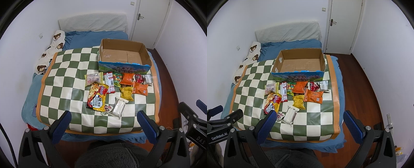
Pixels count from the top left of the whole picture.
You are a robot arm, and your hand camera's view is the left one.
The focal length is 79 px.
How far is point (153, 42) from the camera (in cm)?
155.0
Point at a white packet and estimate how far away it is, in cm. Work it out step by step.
Pixel: (119, 106)
Edge pixels: (113, 116), (122, 97)
Apparent span = sqrt((122 - 113)^2 + (116 - 97)^2) = 21 px
Real span ≈ 9.9 cm
Depth = focal length * real span / apparent span = 79 * 9.9 / 21 = 37.2 cm
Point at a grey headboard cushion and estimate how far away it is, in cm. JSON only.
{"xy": [93, 23], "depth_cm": 114.2}
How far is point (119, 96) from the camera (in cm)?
39.9
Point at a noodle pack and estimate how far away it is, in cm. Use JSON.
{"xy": [97, 99], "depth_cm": 37.6}
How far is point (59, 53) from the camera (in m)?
0.524
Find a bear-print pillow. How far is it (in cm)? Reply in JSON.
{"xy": [51, 51], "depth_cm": 89.7}
